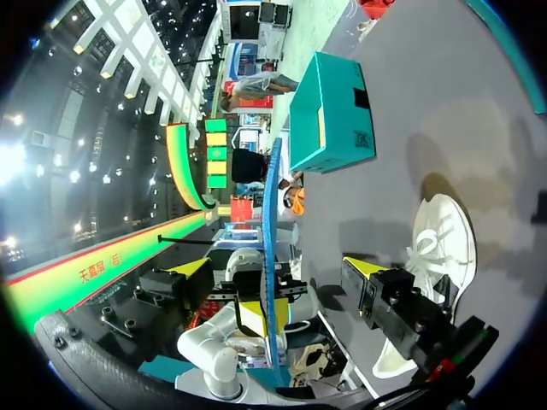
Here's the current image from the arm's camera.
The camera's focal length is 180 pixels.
The actual distance between point (153, 248) and point (402, 103) is close to 25.4 feet.
As the crow flies, point (427, 187) to point (220, 186) is 27.2 feet.
Along the camera's viewing axis, point (402, 103) is 0.9 feet out.
